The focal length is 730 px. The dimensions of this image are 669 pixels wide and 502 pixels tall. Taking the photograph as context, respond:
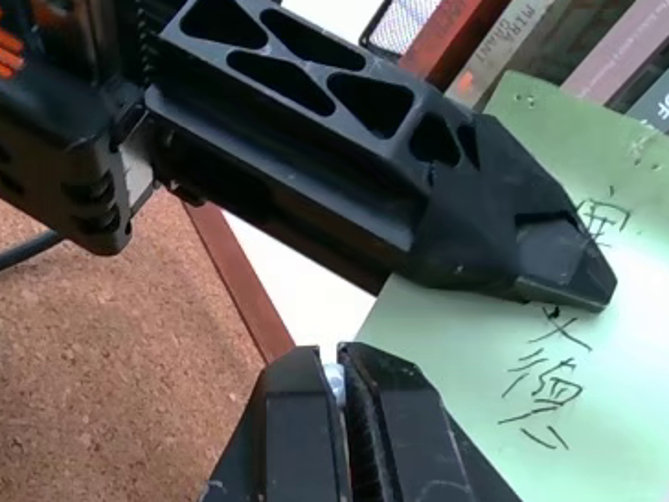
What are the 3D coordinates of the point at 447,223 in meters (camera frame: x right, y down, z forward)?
(0.017, -0.004, 0.112)

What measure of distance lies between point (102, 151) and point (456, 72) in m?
0.568

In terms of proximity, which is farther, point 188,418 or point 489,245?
point 188,418

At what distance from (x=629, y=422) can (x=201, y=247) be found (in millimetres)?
208

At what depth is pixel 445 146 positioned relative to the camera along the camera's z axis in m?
0.117

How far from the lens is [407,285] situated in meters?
0.120

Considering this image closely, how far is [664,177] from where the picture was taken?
0.419 feet

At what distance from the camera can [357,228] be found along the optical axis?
112 mm

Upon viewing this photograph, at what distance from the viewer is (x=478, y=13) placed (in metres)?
0.607

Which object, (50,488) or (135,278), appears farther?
(135,278)

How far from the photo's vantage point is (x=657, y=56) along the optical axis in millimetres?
527

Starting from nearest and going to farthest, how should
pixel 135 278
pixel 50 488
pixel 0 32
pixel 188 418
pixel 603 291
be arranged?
pixel 0 32 < pixel 603 291 < pixel 50 488 < pixel 188 418 < pixel 135 278

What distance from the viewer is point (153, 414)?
216 mm

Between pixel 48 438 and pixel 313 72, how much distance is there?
0.439 ft

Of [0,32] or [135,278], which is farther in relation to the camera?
[135,278]

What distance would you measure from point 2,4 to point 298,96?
1.73 inches

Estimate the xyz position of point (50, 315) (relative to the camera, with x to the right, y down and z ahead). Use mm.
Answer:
(-90, 20, 221)

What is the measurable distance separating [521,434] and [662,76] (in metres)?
0.460

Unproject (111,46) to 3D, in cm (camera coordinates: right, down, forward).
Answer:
(-3.0, -2.8, 9.7)

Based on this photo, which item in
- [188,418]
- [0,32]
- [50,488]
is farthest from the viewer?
[188,418]

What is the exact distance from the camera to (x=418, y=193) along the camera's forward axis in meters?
0.111

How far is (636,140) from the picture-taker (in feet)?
0.420
